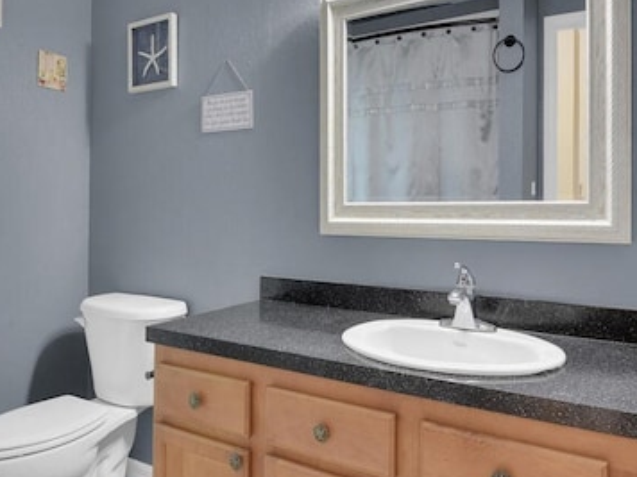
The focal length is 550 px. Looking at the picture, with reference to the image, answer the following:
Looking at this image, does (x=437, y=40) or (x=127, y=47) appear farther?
(x=127, y=47)

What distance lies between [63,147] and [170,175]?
54 cm

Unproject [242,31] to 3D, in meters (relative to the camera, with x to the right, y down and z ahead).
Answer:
(-0.28, -0.74, 1.92)

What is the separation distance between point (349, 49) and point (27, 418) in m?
1.59

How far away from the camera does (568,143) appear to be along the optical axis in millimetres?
1396

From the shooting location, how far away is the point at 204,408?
136 centimetres

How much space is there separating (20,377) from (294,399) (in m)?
1.47

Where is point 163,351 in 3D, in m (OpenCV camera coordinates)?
(-0.41, 0.30, 1.44)

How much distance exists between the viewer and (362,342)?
4.20ft

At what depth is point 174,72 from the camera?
6.81ft

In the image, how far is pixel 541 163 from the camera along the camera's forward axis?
1.43 meters

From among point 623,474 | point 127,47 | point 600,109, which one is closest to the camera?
point 623,474

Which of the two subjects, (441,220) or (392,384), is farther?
(441,220)

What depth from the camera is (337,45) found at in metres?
1.70

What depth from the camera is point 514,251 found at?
149cm

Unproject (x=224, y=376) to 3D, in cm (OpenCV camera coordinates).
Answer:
(-23, 33, 133)

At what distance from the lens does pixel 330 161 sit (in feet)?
5.65

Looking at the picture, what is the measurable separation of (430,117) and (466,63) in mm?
173

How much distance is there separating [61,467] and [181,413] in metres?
0.59

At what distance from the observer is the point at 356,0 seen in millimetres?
1650

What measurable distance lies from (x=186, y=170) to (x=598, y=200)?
1.40m

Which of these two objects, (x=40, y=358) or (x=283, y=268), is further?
(x=40, y=358)

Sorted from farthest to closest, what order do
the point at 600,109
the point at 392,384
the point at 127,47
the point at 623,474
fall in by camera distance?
the point at 127,47 > the point at 600,109 > the point at 392,384 > the point at 623,474
